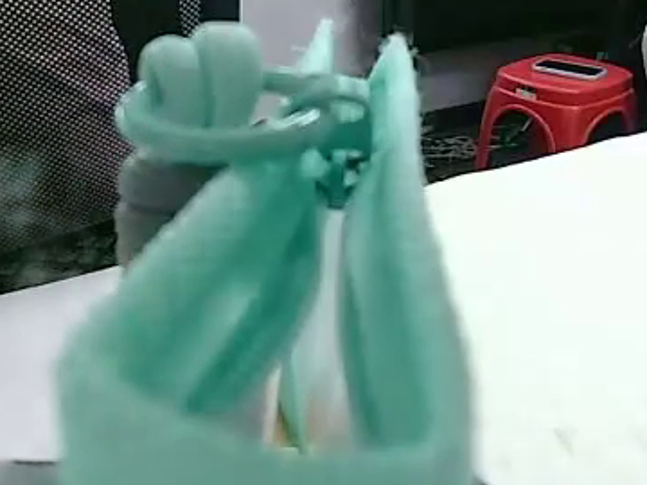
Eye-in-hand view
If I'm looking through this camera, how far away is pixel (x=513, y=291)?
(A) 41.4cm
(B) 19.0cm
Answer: (A)
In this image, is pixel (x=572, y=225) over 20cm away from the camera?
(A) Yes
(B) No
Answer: (A)
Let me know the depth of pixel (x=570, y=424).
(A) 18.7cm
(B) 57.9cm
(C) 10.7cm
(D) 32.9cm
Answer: (D)
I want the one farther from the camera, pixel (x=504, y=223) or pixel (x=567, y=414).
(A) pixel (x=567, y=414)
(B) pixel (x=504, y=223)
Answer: (B)
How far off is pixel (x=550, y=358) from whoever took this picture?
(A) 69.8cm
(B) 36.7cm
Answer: (B)
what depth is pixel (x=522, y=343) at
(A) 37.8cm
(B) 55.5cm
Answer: (A)
